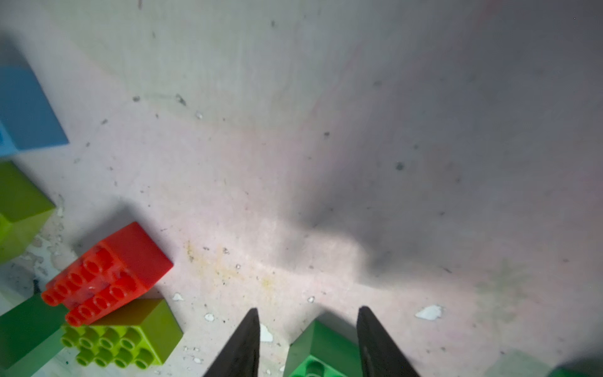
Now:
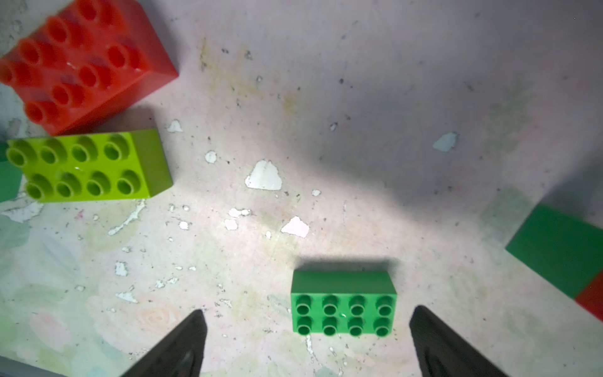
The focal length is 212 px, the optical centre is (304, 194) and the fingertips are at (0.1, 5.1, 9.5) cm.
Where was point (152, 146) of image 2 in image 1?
[162, 316]
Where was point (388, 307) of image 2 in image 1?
out of view
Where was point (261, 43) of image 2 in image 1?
[235, 242]
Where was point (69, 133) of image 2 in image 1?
[98, 323]
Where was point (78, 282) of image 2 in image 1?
out of view
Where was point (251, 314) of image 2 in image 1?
out of view
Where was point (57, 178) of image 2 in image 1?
[94, 355]
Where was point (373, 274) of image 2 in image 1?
out of view
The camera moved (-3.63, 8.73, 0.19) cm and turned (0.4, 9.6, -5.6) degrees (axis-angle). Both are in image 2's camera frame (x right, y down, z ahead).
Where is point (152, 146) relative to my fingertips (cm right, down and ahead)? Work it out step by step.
Same point in image 1: (162, 316)
Lens distortion: small
Without the rotation = (162, 316) rotated by (-0.4, -9.6, 5.6) degrees = (89, 318)
Disparity in y = 318 - 146 = 172 px
Pixels from centre = 318 - 194 = 124 px
Depth = (focal length · move down - pixels from centre · move ahead) / disparity = (212 · 8.73 - 124 · 0.19) / 172 = (1850.76 - 23.56) / 172 = 1827.2 / 172 = 10.6 cm
Right of the camera ≈ -7.6 cm
Down from the camera ≈ -2.2 cm
From the fingertips = (right, down, depth) - fingertips = (-7.6, -2.2, 10.6) - (0.1, 5.1, 9.5) = (-7.7, -7.3, 1.1) cm
Would closing now pinch that exact spot? no
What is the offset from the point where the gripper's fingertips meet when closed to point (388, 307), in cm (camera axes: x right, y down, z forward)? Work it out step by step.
Same point in image 1: out of view, so can't triangulate
Depth by eye ≈ 12.6 cm
Right of the camera ≈ 5.0 cm
Down from the camera ≈ 6.2 cm
From the fingertips = (right, down, depth) - fingertips = (5.0, 6.2, 12.6) - (0.1, 5.1, 9.5) = (4.9, 1.1, 3.1) cm
Would closing now pinch that exact spot? no
